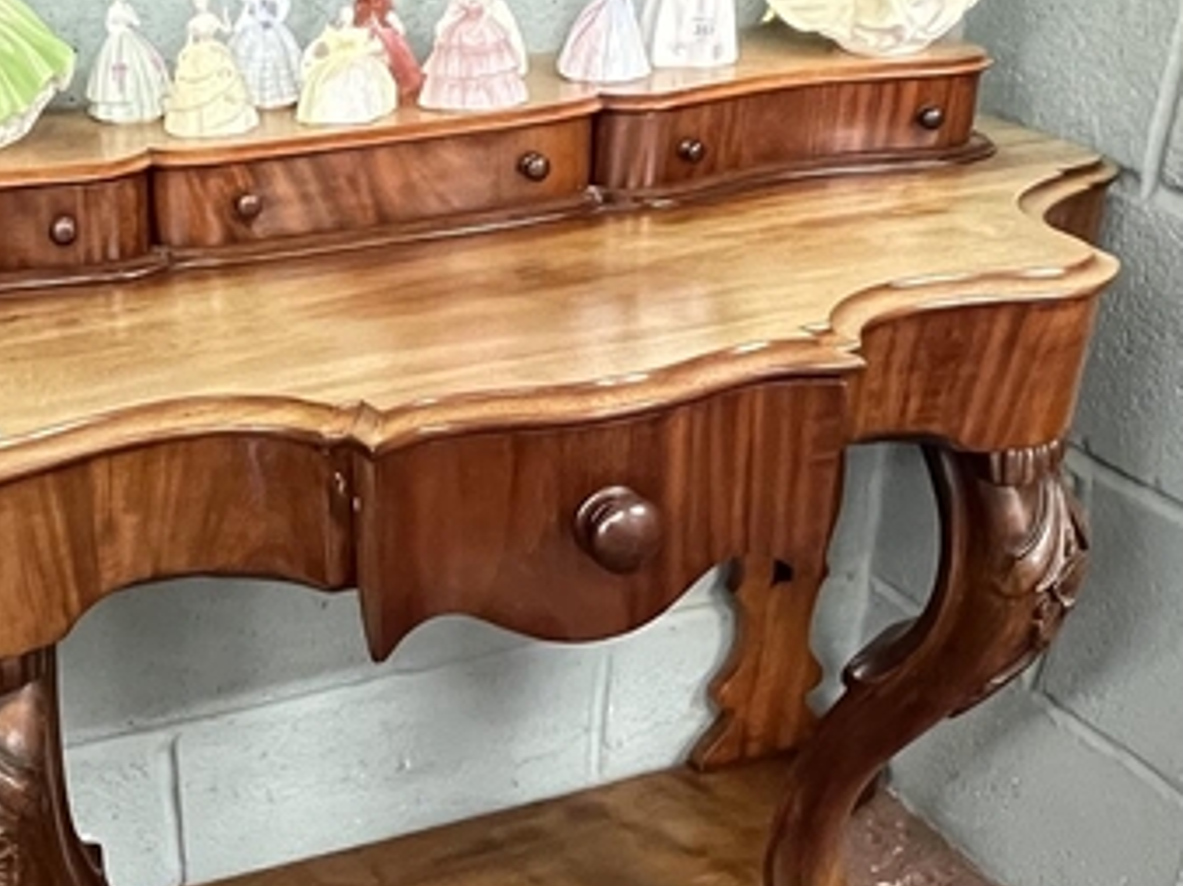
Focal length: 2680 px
1. i need the depth for the yellow dress figurine at column 876, row 1
In m, please.
2.21
2. So how far away from us is the raised back section with drawers in this picture? In m, please.
2.08
3. Between the yellow dress figurine at column 876, row 1 and the raised back section with drawers at column 260, row 187, how far is it? In m, please.
0.55
